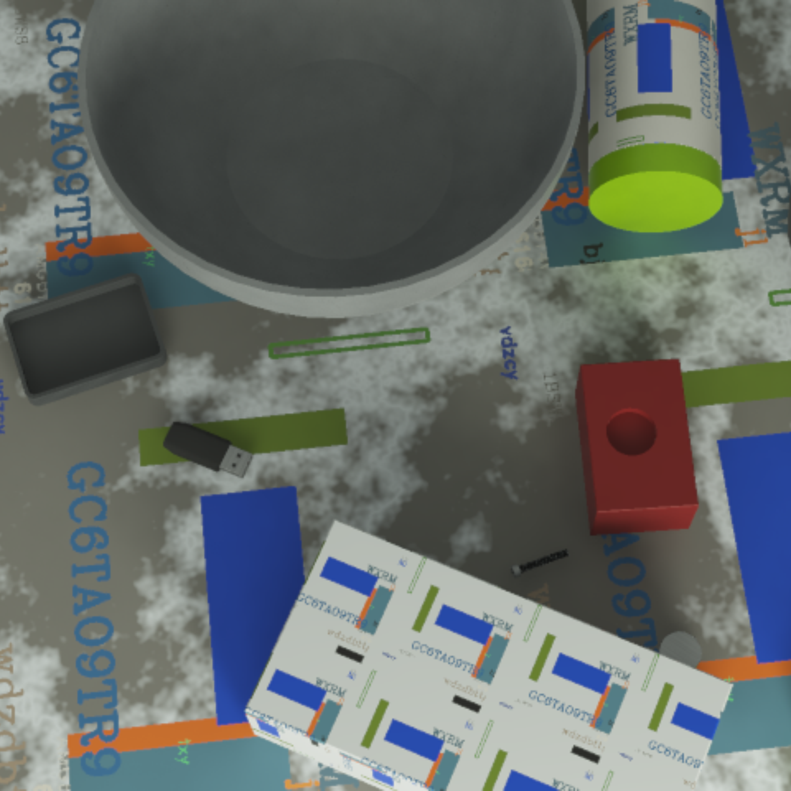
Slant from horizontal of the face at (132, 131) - 54°
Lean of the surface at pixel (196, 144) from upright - 56°
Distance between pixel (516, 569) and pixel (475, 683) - 0.082 m
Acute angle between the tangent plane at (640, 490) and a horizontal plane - 0°
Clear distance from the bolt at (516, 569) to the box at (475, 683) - 0.020 m
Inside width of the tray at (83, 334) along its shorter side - 0.044 m
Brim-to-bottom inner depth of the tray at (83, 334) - 0.008 m
